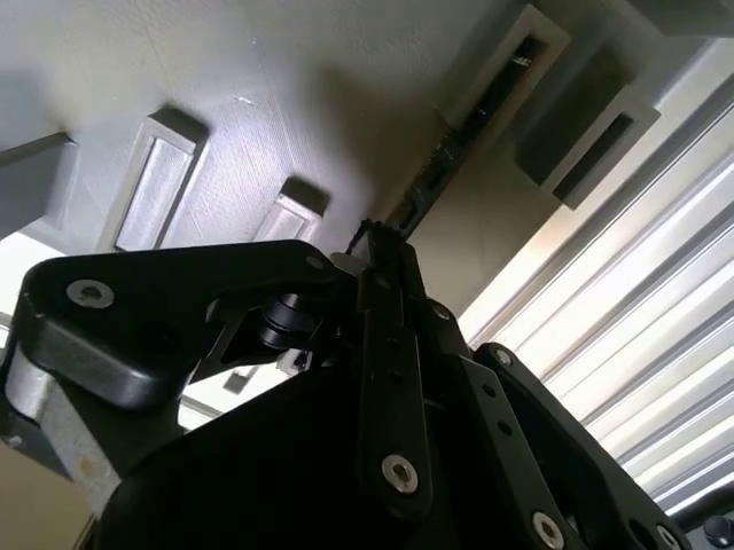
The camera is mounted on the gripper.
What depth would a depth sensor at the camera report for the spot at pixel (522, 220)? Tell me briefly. About 16.9 cm from the camera.
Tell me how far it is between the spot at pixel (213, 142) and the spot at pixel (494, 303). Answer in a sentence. I'd say 12.9 cm.
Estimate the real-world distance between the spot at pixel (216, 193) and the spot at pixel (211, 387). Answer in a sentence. I'd say 10.6 cm.
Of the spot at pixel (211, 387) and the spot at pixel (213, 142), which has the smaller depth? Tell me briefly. Going with the spot at pixel (213, 142).
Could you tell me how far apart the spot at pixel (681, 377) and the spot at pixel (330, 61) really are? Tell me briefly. roughly 21.4 cm
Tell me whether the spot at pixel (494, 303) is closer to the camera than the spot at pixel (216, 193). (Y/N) N
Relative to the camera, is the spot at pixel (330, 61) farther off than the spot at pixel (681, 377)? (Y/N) N
